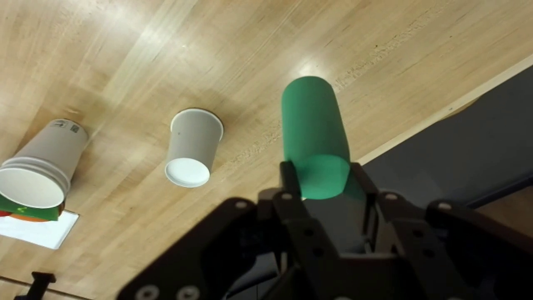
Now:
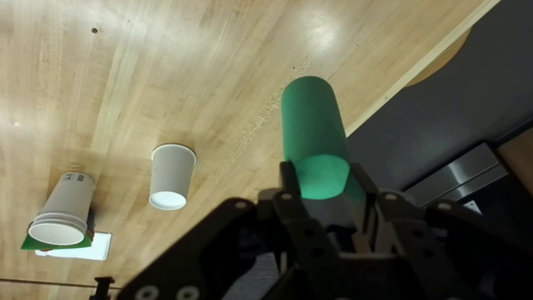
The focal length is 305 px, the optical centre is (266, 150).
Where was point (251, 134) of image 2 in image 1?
hidden
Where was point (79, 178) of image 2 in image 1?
[73, 128]
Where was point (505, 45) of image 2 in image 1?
[489, 117]
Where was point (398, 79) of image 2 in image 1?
[472, 89]
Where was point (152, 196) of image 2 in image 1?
[170, 163]
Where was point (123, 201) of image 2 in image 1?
[112, 174]
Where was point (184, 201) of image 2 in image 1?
[206, 178]
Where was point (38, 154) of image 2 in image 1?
[32, 85]
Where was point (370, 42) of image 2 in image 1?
[464, 37]
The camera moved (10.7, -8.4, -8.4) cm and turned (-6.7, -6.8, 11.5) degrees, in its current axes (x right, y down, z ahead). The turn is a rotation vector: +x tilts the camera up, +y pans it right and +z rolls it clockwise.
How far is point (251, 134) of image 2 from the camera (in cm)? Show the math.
Match in image 1: hidden, so can't triangulate
Depth by eye ≈ 52.0 cm
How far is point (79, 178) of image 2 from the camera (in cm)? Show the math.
Match in image 1: (73, 128)
Lens distortion: small
With the camera's turn undone = (73, 128) rotated by (6.7, 6.8, -11.5) degrees = (115, 128)
Disparity in y = 128 − 178 = -50 px
Pixels from centre = 128 − 150 = -22 px
Depth = (focal length × move down − pixels from centre × move ahead) / disparity = (305 × (-8.4) − (-22) × (-8.4)) / (-50) = (-2562 − 184.8) / (-50) = -2746.8 / (-50) = 54.9 cm
